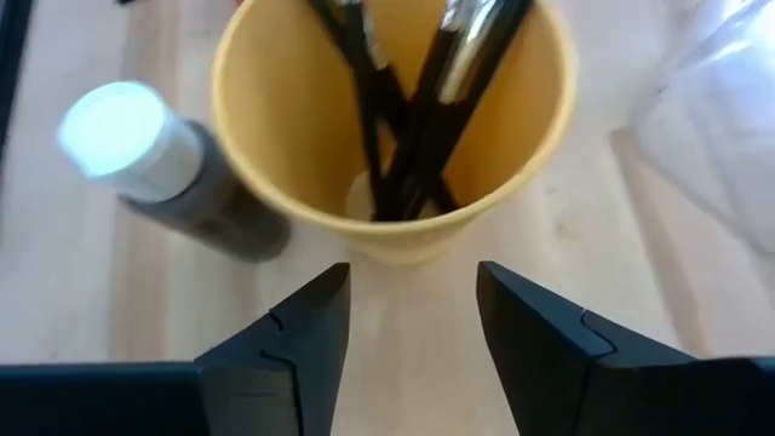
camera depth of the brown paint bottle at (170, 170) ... 10.4 centimetres
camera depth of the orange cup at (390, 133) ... 13.2 centimetres
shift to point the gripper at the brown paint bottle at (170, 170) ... Left 6.7 centimetres; up 3.0 centimetres
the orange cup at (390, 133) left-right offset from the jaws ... Left 0.9 centimetres
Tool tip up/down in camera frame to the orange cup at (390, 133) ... Up
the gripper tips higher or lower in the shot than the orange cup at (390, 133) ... Lower
